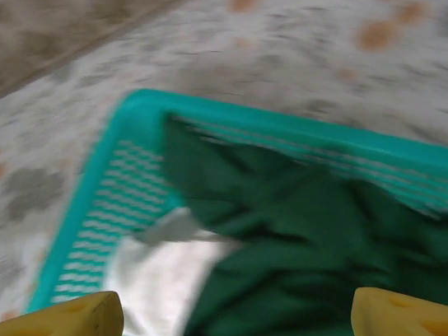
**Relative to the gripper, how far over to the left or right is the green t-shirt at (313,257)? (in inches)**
2.1 inches right

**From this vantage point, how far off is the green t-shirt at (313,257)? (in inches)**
Roughly 8.6 inches

